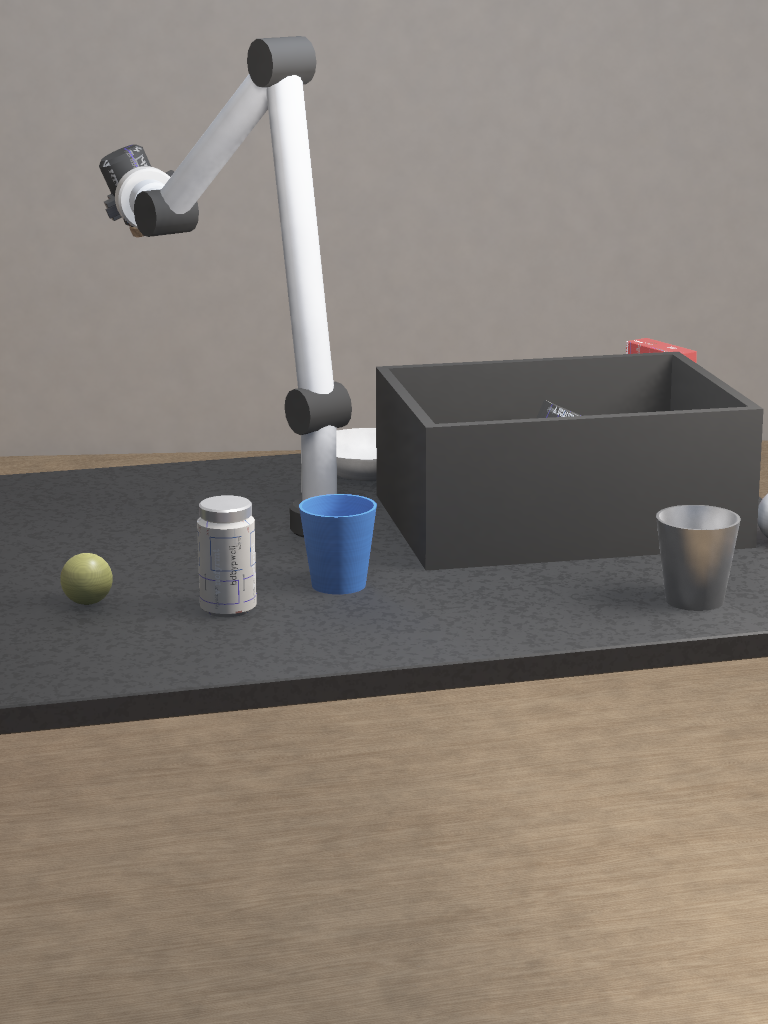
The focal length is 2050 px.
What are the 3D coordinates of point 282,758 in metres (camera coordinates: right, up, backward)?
(-0.182, -0.443, -3.680)

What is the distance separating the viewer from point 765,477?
5349 millimetres

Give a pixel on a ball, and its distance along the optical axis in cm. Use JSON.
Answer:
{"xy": [86, 578], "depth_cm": 221.5}

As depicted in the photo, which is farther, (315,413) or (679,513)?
(315,413)

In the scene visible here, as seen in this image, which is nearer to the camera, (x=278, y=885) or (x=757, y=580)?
(x=757, y=580)

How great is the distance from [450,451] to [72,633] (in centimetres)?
47.4

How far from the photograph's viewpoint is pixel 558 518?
2363 mm

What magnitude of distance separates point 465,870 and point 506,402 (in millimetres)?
966

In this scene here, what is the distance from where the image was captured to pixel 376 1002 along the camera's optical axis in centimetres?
288.9

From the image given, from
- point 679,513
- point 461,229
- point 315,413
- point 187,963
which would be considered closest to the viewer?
point 679,513

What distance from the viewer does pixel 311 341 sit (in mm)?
2412

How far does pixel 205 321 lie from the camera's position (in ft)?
18.027

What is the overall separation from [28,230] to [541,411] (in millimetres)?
3113

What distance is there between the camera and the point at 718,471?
93.89 inches

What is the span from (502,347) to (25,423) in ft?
4.299

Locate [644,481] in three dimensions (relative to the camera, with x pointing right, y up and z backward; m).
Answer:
(0.302, 0.035, -2.371)

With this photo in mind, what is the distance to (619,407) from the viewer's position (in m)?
2.646

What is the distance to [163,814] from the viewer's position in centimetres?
346.5
